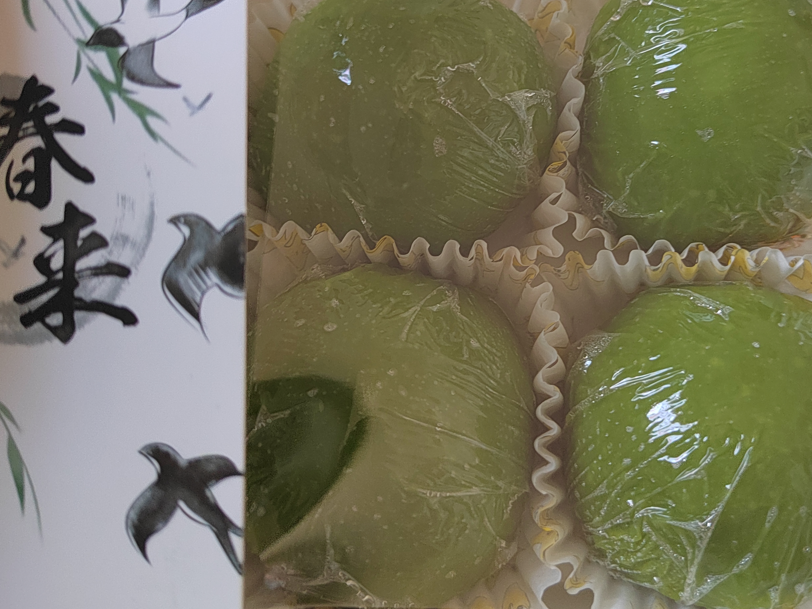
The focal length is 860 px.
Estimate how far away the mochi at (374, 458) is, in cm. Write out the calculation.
Endpoints: (386, 266), (386, 608)
Real size ≈ 6.1 cm
Size in the image = 608 − 266 = 342 px
Depth = focal length × real size ÷ size in the image = 860 × 6.1 ÷ 342 = 15.3 cm
